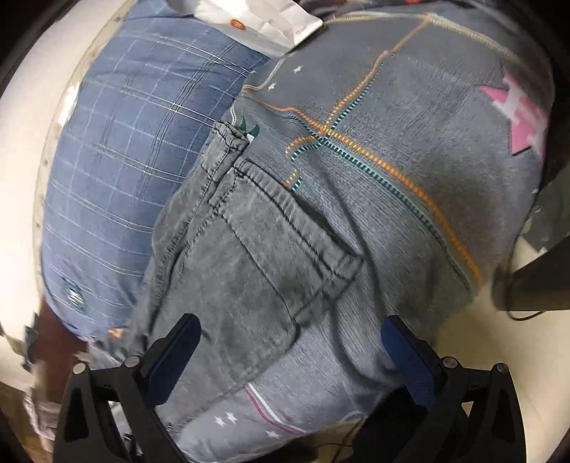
> What depth does the camera see the bed sheet @ (392, 124) at? [cm] Format: JSON
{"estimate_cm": 12.6}
> The pants @ (257, 270) — depth? [cm] Format: JSON
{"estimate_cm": 17.8}
> I need the actual distance from pixel (384, 107) to the bed sheet @ (392, 124), not the on-screen one. [cm] Format: JSON
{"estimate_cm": 2.0}
> Judging by depth only, is pixel (300, 388) nearer to the viewer than pixel (154, 98)? Format: JSON
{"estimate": true}
> How far away from the viewer does pixel (455, 255) sit? [cm] Format: JSON
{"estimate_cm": 9.0}
> Depth reading at pixel (384, 107)? [cm] Format: JSON
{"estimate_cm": 13.1}
